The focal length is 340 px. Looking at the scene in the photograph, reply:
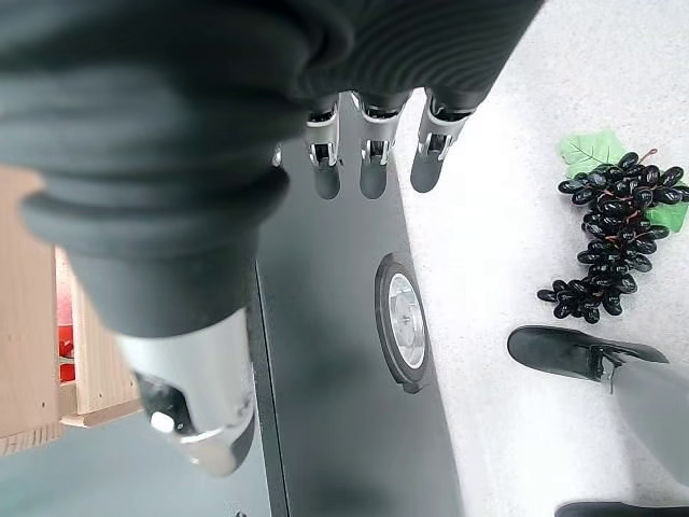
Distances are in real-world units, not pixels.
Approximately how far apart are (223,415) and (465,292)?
58.4 cm

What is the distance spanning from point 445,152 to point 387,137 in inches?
1.03

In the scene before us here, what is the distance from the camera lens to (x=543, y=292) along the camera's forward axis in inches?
20.49

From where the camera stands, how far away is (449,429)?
58.0 centimetres

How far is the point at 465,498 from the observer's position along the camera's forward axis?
0.557m

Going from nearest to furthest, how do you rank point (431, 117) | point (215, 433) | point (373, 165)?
point (215, 433) < point (431, 117) < point (373, 165)

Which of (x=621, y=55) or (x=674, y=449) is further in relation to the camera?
(x=621, y=55)

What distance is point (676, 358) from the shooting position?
434 mm

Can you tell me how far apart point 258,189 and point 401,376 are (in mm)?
418

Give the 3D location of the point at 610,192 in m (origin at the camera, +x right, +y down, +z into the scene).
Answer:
(0.370, -0.109, 0.444)

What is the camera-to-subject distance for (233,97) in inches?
1.91

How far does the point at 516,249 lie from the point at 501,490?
38.1 centimetres

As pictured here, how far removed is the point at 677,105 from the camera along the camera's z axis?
0.453 m

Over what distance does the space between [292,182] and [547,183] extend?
1.466 ft

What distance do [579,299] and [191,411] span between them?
1.795ft

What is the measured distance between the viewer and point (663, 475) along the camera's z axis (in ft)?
1.421

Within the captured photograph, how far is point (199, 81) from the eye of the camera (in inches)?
1.78

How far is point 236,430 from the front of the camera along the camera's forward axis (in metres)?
0.080

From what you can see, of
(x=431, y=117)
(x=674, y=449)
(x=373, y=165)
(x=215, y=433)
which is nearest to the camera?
(x=215, y=433)

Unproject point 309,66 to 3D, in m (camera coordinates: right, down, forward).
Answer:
(-0.003, -0.038, 0.062)

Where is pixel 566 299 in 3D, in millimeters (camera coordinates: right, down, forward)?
(333, 34, 476)

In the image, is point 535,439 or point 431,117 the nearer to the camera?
point 431,117
